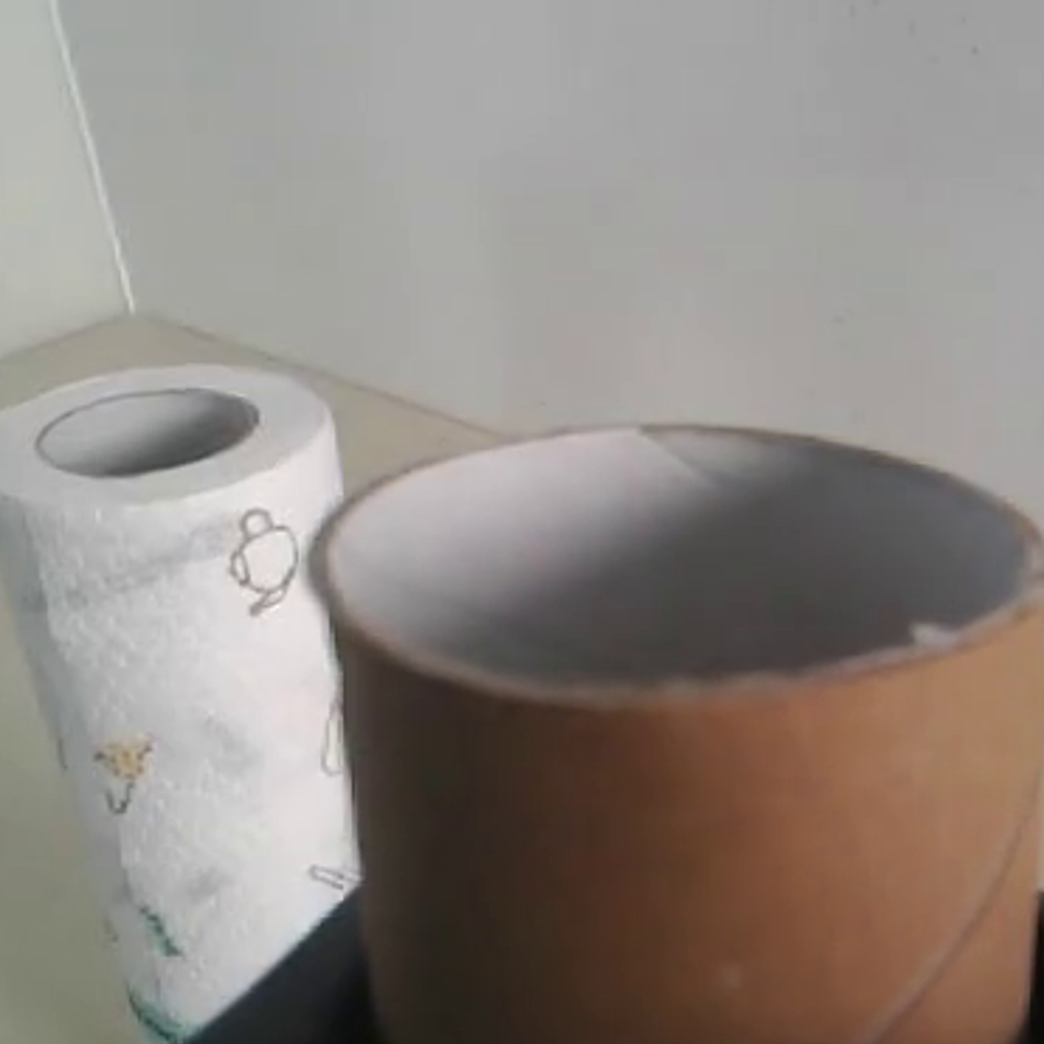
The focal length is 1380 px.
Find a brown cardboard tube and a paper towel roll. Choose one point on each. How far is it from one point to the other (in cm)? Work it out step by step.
Brown cardboard tube: pixel (699, 704), depth: about 7.2 cm
Paper towel roll: pixel (153, 499), depth: about 31.0 cm
Offset across the image: about 12.9 cm
Depth offset = 31.0 - 7.2 = 23.8 cm
Distance = sqrt(offset across the image^2 + depth offset^2) = sqrt(12.9^2 + 23.8^2) = 27.1 cm
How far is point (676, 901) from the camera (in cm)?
7.6
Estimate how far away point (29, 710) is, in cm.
64.3
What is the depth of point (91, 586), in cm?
31.6
